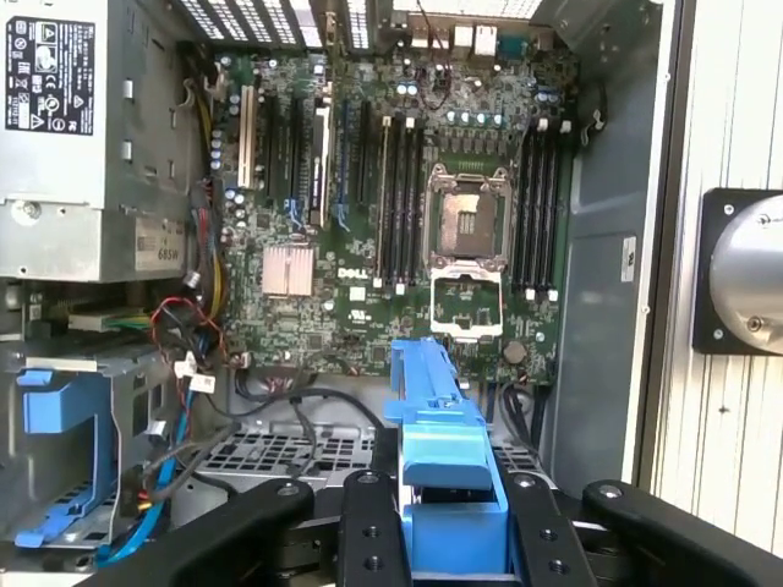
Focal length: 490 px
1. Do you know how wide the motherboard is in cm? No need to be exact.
I'd say 31 centimetres.
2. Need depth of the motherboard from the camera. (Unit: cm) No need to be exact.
Around 43 centimetres.
